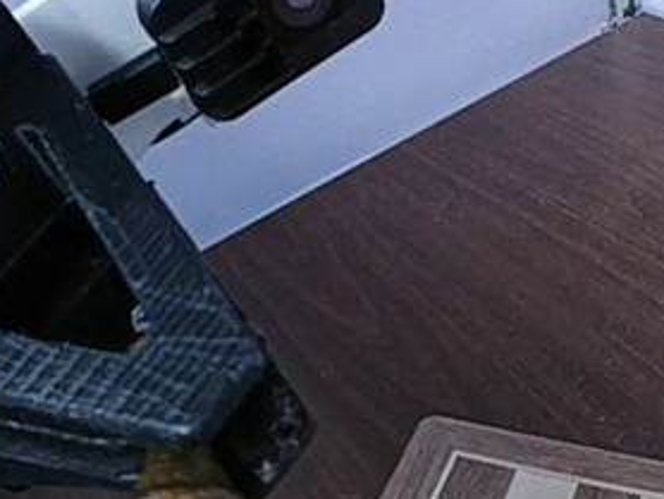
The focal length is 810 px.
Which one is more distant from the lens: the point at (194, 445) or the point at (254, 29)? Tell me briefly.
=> Farther: the point at (254, 29)
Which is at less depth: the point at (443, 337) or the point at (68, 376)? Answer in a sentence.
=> The point at (68, 376) is closer to the camera.
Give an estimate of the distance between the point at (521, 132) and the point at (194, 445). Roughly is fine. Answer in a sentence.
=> I get 564 millimetres.
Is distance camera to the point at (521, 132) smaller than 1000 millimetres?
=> Yes.
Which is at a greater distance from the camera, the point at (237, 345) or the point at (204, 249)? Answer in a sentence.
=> The more distant is the point at (204, 249).
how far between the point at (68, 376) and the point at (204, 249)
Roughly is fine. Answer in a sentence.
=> It's about 509 millimetres.
